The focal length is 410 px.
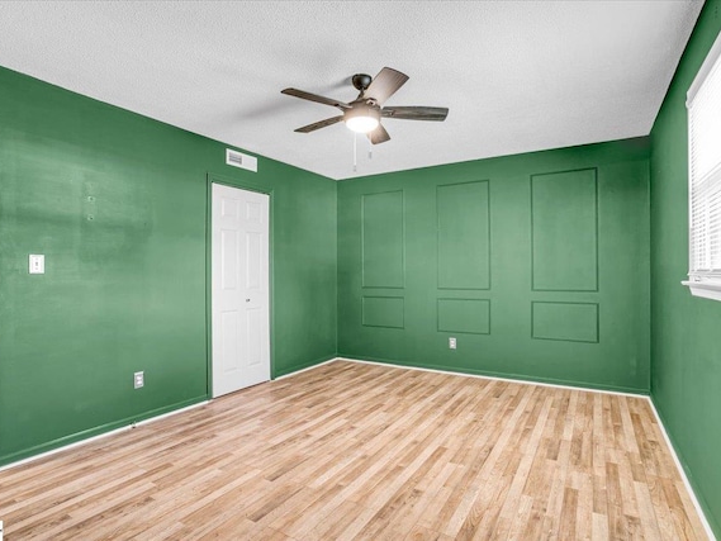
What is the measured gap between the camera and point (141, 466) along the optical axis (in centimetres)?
266

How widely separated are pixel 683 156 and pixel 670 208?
53 cm

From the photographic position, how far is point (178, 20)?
7.25 ft

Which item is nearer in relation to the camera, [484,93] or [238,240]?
[484,93]

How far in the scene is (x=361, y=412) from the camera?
12.4 ft

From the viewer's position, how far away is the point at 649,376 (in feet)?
13.9

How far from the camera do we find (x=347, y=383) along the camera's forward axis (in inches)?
188

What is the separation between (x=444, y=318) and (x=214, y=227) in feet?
9.90

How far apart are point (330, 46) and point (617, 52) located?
1791 millimetres

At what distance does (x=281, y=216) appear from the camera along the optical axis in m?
5.08

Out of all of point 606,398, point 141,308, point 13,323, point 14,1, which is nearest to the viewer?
point 14,1

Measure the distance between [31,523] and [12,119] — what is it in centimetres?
250

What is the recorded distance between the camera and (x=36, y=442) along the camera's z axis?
276 cm

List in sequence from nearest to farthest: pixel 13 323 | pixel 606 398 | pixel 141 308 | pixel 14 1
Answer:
pixel 14 1
pixel 13 323
pixel 141 308
pixel 606 398

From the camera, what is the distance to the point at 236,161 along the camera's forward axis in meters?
4.41

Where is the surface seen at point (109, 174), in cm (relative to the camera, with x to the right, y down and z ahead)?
(-204, -78, 325)

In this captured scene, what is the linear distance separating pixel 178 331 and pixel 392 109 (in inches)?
108

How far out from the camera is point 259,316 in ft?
15.6

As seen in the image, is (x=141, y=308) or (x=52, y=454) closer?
(x=52, y=454)

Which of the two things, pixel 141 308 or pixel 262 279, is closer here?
pixel 141 308

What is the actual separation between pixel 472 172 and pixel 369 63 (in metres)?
2.82

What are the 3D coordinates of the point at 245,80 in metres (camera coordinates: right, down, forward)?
(-0.83, -1.36, 2.89)

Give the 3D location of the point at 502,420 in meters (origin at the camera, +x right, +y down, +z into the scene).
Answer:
(1.22, 1.29, 3.59)
